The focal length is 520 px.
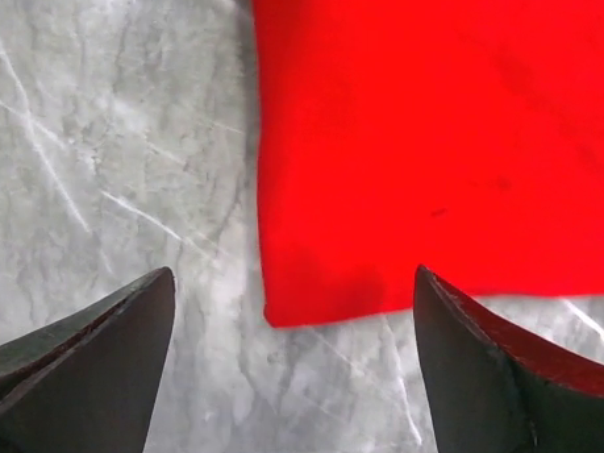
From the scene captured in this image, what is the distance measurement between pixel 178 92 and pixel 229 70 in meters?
0.02

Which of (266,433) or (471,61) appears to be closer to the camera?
(471,61)

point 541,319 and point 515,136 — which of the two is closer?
point 515,136

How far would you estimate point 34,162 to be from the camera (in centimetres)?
17.4

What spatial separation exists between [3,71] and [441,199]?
0.509 ft

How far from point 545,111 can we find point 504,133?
1.8 cm

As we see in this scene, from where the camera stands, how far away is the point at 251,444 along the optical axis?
0.671ft

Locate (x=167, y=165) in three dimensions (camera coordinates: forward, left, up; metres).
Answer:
(0.180, 0.046, 0.021)

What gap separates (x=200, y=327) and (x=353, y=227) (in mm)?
67

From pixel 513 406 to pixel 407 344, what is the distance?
13.3cm

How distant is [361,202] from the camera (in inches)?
7.27

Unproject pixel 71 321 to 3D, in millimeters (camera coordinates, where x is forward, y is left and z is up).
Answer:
(104, 46, -19)

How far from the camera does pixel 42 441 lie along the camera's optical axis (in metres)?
0.08

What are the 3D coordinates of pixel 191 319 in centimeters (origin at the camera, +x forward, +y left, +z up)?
(19.1, 4.1, -3.4)

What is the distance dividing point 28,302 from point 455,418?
14.9 centimetres

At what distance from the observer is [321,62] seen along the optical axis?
0.17 metres

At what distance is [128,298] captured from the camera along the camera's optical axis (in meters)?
0.12

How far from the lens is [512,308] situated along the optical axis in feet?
0.69

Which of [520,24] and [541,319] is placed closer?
[520,24]

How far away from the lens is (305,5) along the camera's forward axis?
0.550 ft

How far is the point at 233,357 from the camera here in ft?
0.64
